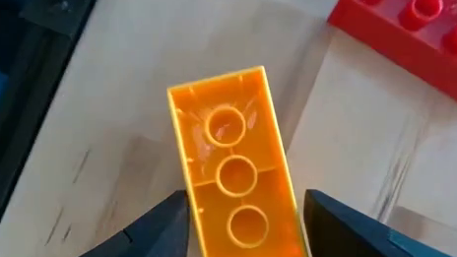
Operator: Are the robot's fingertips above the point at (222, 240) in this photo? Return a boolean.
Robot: true
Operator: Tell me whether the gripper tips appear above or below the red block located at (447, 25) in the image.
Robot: below
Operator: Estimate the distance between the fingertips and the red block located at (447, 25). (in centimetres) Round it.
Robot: 8 cm
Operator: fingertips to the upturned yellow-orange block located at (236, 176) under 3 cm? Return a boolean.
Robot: true
